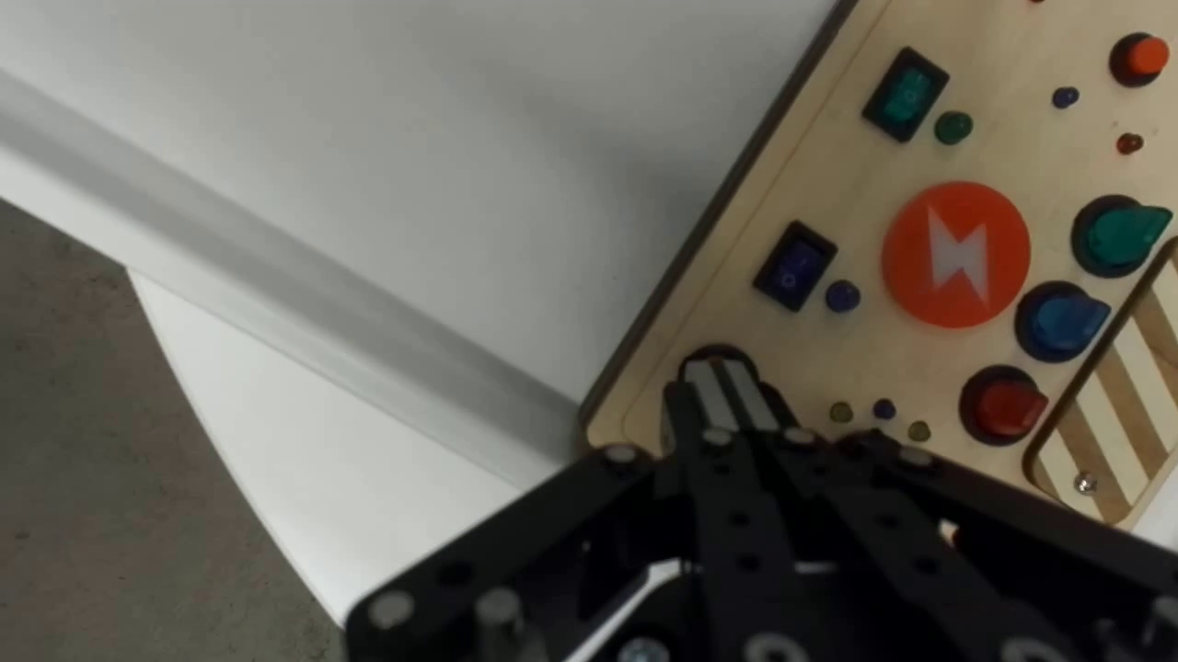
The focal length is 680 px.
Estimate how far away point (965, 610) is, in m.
0.079
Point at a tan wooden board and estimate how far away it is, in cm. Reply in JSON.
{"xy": [832, 177], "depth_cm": 18.1}
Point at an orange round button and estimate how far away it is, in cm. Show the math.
Position in the image: (959, 237)
Edges: (883, 255), (1030, 255)
Apparent span = 1030 - 883 = 147 px
Real span ~ 3.9 cm
Depth = focal length * real span / apparent span = 680 * 3.9 / 147 = 18.0 cm
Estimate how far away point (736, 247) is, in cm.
18.2
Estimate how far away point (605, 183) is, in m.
0.207
